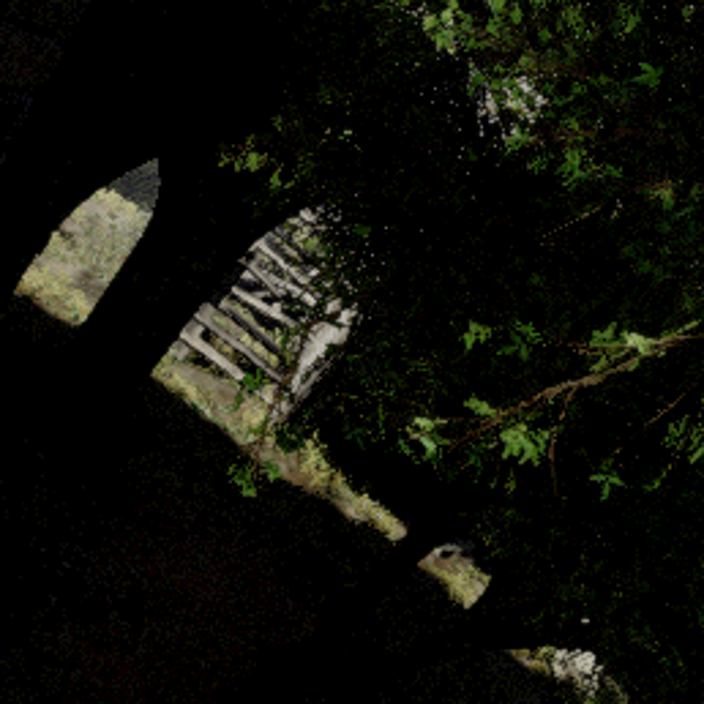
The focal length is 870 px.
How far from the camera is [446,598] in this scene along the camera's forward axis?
1455 cm

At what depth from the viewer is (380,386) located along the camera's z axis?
15.4m

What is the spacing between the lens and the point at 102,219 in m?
19.4

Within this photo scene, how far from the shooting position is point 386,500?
1626 centimetres
